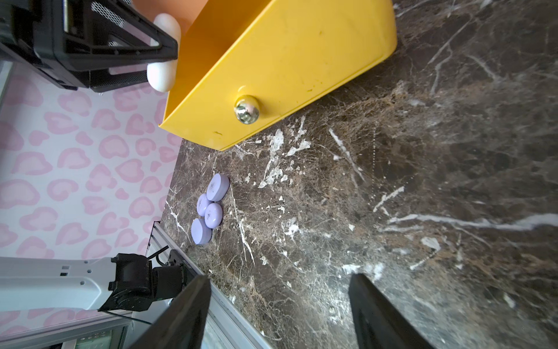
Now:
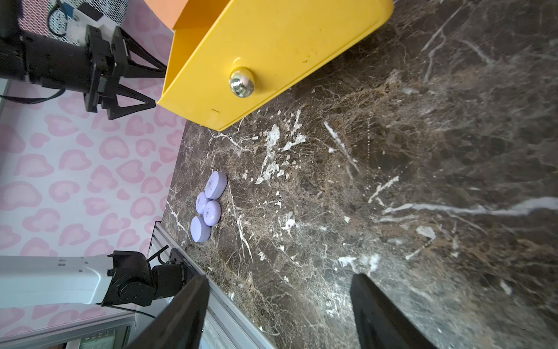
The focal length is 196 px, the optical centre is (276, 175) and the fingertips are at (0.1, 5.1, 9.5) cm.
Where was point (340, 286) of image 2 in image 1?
[344, 294]
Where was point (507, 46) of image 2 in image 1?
[513, 64]
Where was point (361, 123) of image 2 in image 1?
[367, 132]
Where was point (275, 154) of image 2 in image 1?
[279, 159]
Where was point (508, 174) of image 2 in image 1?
[513, 190]
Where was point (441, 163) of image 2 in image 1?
[446, 176]
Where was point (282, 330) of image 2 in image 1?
[284, 335]
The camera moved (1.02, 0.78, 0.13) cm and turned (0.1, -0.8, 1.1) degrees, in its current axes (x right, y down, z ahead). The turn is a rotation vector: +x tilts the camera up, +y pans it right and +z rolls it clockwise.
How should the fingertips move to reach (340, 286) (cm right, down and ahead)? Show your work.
Match in image 1: (344, 294)
Lens distortion: small
Without the rotation = (344, 294) rotated by (-0.1, 0.8, -1.1) degrees = (349, 294)
Disparity in x = 349 - 340 = 9 px, too small to triangulate
Estimated depth ~ 21.5 cm
Right of the camera ~ 7.1 cm
Down from the camera ~ 11.4 cm
From the fingertips = (right, down, depth) - fingertips = (7.1, 11.4, 21.5) - (0.1, 5.1, 9.5) = (7.0, 6.3, 12.0) cm
Between the fingers? no
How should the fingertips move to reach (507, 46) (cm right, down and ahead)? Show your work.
Match in image 1: (513, 64)
Lens distortion: small, but non-square pixels can throw off triangulation
Estimated depth ~ 16.0 cm
Right of the camera ~ 19.0 cm
Down from the camera ~ -9.8 cm
From the fingertips = (right, down, depth) - fingertips = (19.0, -9.8, 16.0) - (0.1, 5.1, 9.5) = (18.9, -14.9, 6.5) cm
Between the fingers? no
